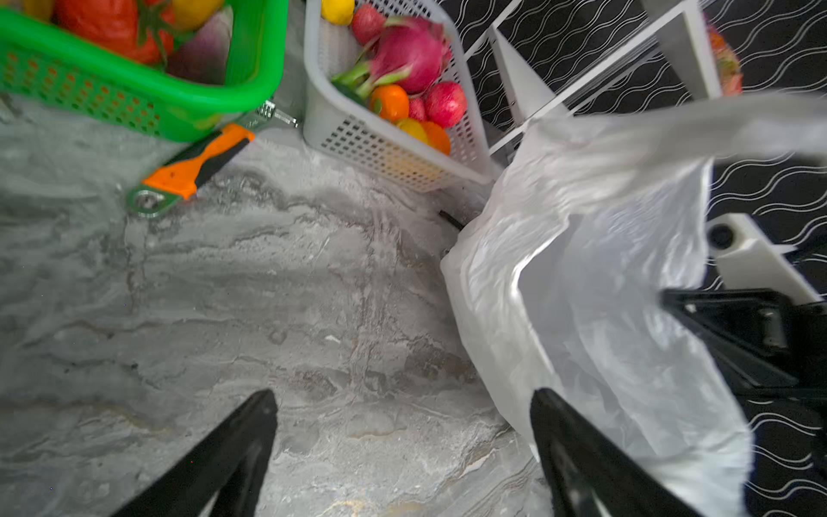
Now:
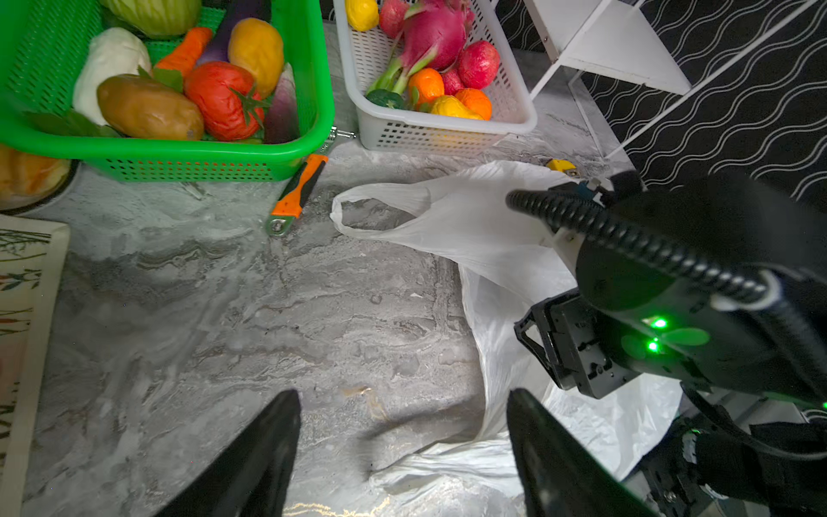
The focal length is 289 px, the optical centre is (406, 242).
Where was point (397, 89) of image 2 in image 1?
[360, 92]
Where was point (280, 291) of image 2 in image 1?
[120, 301]
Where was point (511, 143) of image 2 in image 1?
[457, 192]
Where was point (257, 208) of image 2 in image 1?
[119, 167]
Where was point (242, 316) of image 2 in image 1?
[24, 334]
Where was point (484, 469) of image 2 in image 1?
out of view
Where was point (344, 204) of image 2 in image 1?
[262, 201]
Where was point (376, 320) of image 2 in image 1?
[271, 367]
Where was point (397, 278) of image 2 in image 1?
[313, 311]
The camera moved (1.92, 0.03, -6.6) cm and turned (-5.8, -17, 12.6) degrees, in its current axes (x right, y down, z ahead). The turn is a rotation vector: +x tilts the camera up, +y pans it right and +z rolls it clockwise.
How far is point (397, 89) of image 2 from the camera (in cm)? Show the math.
In image 1: (360, 92)
Lens distortion: small, but non-square pixels can throw off triangulation
Depth by eye ~ 43.7 cm
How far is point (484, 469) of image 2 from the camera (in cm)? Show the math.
In image 1: out of view, so can't triangulate
Depth by eye ~ 30.5 cm
